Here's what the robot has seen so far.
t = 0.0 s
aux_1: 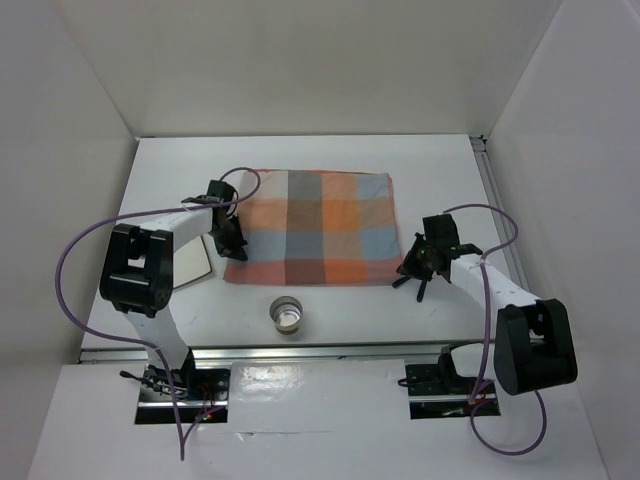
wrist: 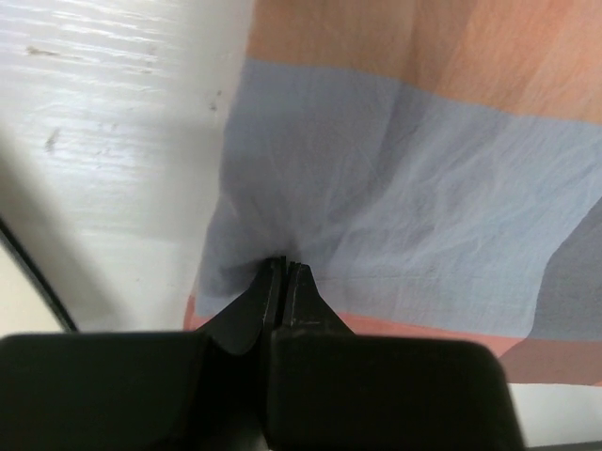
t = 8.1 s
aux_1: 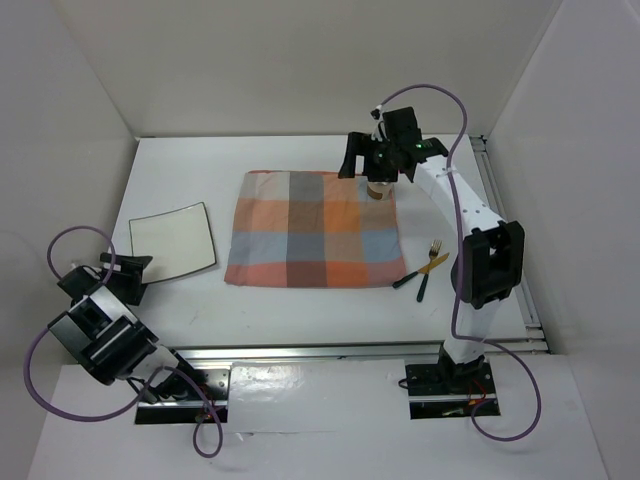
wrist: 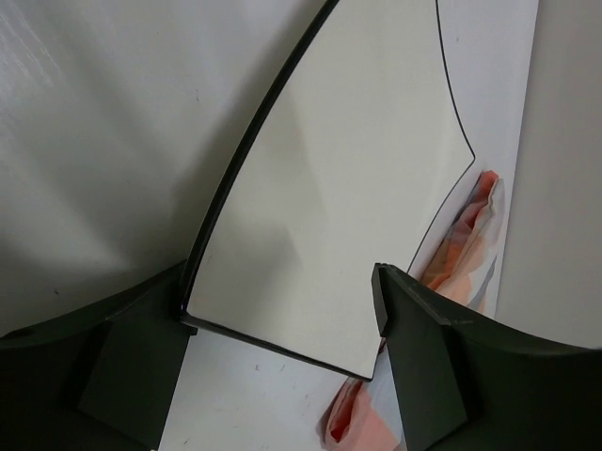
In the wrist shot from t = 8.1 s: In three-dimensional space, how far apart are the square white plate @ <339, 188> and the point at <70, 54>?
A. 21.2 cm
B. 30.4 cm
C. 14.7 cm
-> C
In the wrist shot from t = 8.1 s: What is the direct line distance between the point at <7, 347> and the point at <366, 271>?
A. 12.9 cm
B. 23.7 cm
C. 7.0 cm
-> B
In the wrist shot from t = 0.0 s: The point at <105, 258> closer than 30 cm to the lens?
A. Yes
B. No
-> A
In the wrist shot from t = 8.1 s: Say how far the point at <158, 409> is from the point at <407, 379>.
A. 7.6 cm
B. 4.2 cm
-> A
